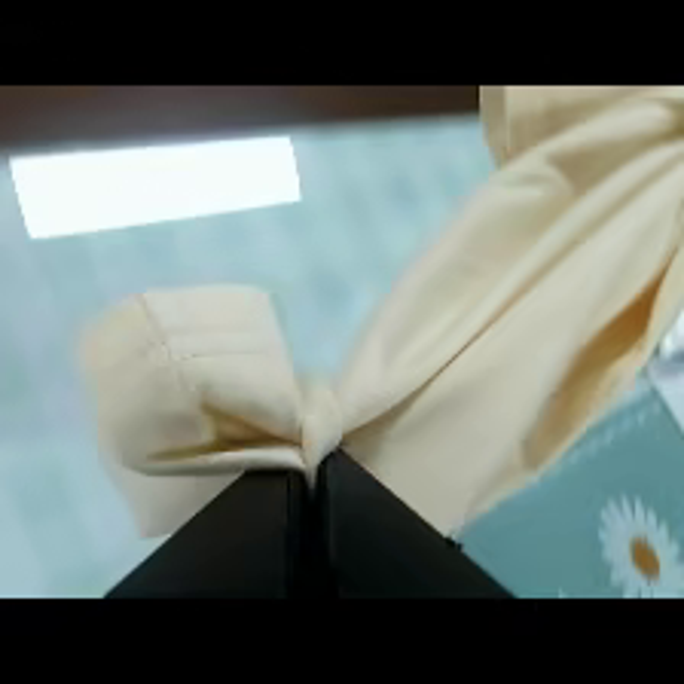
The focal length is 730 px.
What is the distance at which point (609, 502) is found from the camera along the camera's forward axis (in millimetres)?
761

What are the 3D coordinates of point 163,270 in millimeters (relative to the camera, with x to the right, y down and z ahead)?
(-131, -71, 622)

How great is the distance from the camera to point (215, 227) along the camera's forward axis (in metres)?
0.67

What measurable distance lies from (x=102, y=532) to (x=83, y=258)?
22.0 centimetres

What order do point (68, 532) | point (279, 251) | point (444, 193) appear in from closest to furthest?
point (68, 532), point (279, 251), point (444, 193)

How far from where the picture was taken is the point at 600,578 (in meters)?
0.71

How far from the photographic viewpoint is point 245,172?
70.1 cm

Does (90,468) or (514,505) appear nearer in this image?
(90,468)

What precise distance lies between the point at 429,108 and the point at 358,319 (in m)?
0.33

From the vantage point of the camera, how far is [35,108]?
2.029 feet

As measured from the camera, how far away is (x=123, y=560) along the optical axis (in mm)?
520

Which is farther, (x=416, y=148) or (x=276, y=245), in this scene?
(x=416, y=148)

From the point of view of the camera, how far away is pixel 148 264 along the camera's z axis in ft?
2.03

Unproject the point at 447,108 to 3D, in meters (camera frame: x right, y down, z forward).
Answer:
(0.158, -0.301, 0.899)

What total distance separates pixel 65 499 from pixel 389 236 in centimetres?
42.1

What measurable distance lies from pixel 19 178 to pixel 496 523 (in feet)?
1.69

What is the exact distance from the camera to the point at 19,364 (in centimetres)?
53.7

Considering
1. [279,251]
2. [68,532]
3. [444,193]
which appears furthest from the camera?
[444,193]

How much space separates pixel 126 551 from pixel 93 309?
7.43 inches

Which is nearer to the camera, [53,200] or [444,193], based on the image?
[53,200]

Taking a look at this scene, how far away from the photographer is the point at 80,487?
1.725 ft

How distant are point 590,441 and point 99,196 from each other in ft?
1.81

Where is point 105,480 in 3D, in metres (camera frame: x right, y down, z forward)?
(-0.155, 0.093, 0.535)
